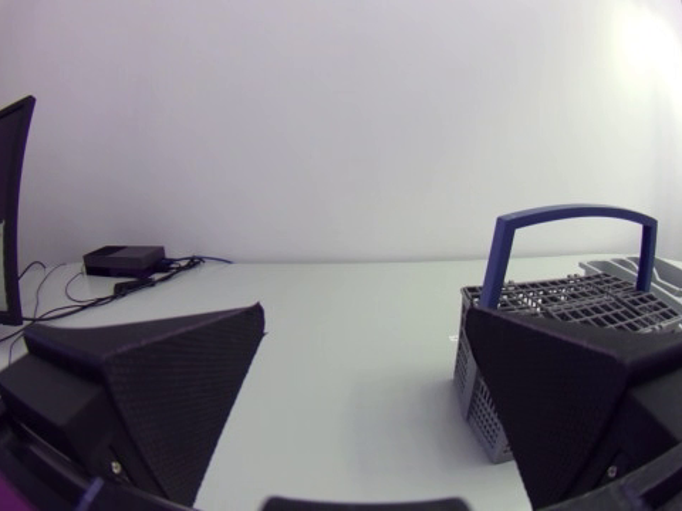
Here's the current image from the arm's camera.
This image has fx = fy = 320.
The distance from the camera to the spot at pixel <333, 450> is 260 mm.
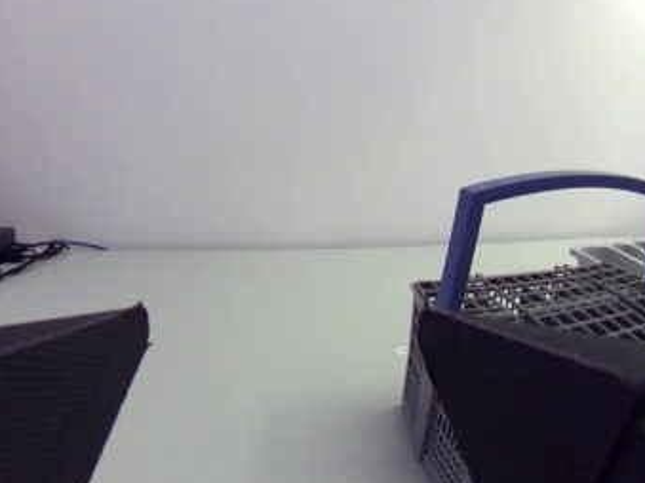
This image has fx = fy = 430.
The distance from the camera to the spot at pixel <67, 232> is 755 mm.
